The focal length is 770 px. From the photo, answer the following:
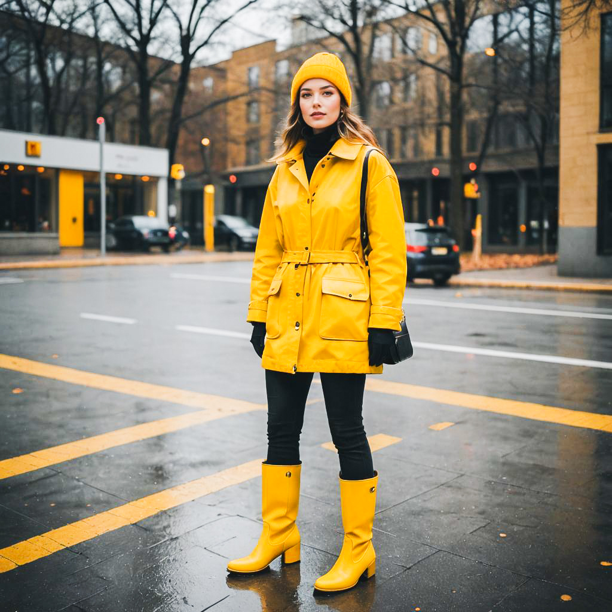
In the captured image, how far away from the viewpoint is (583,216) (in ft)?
64.5

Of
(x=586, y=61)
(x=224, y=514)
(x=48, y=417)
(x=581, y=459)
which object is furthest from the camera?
(x=586, y=61)

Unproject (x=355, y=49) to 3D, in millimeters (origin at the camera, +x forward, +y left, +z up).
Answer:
(30000, -1933, 9921)

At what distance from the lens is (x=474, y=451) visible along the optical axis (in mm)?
4938

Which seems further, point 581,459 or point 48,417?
point 48,417

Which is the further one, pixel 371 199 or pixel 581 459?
pixel 581 459

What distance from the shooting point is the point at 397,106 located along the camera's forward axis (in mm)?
41500

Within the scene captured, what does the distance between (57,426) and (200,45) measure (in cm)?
3102

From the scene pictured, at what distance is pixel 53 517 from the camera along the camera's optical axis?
3.81 m

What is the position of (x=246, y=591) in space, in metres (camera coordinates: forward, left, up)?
(3.03, 0.23, -1.12)

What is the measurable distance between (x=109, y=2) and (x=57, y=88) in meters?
7.51

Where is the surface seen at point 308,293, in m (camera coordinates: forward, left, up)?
(3.08, -0.01, 0.05)

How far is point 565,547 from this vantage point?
3438 millimetres

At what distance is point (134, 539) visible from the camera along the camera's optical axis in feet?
11.6

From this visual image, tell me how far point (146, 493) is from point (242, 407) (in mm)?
1997

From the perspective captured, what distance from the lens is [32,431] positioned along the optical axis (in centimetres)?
539

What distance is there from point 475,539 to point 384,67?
119ft

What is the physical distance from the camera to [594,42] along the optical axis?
19.1 meters

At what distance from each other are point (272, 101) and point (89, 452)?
45.0 metres

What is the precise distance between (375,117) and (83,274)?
2384 centimetres

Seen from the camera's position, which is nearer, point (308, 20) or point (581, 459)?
point (581, 459)

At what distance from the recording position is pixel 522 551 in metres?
3.39

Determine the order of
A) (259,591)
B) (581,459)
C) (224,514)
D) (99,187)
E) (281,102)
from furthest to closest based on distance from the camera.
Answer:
(281,102)
(99,187)
(581,459)
(224,514)
(259,591)
